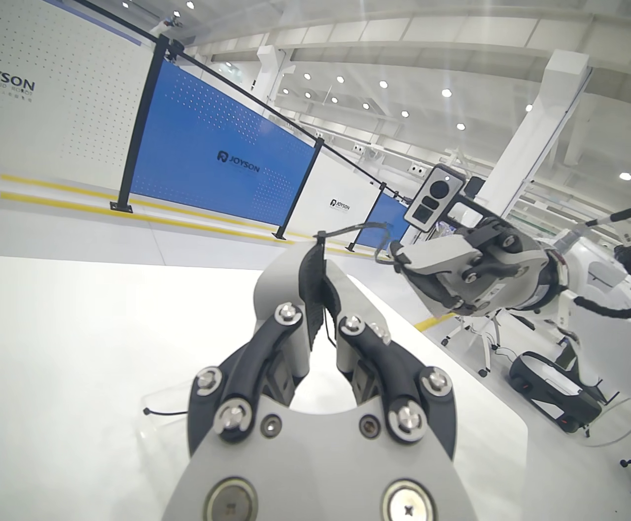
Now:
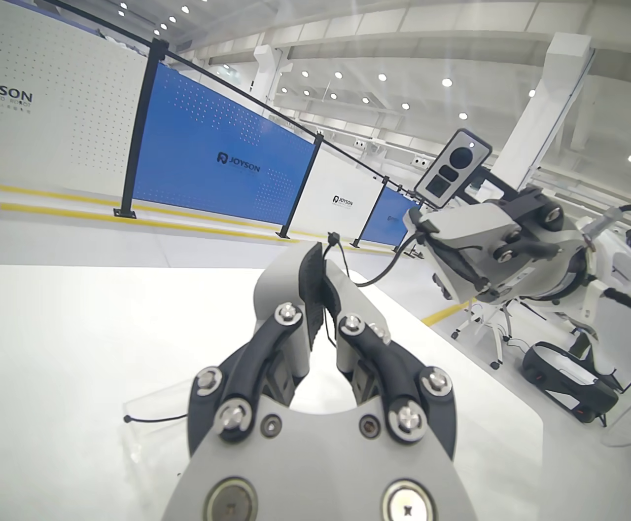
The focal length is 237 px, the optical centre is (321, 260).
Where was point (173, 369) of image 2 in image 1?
[181, 366]
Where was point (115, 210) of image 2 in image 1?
[112, 203]
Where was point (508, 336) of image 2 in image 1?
[496, 345]
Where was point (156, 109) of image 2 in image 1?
[158, 105]
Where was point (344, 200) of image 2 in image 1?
[342, 203]
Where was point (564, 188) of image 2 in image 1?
[556, 202]
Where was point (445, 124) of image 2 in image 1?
[443, 134]
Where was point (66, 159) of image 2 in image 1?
[64, 150]
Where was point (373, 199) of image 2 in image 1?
[370, 204]
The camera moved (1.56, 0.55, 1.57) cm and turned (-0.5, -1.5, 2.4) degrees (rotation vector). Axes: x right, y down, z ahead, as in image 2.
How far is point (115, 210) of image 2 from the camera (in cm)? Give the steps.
Same point in image 1: (112, 203)
Lens distortion: too large to triangulate
Depth: about 162.3 cm
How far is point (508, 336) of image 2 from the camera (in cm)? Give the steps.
Same point in image 1: (496, 345)
Lens distortion: too large to triangulate
Depth: about 274.9 cm
